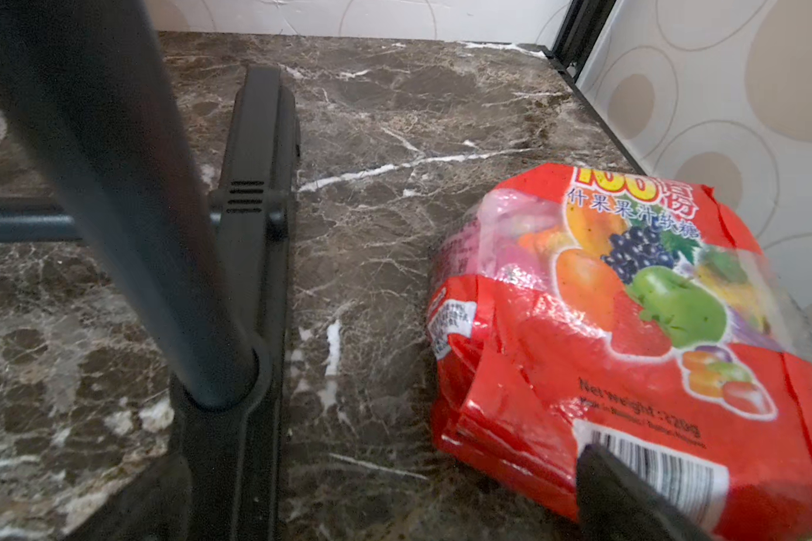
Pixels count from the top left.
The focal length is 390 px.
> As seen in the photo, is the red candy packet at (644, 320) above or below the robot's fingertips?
above
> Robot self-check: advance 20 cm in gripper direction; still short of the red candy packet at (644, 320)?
no
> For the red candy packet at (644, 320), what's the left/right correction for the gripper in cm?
right by 10.4
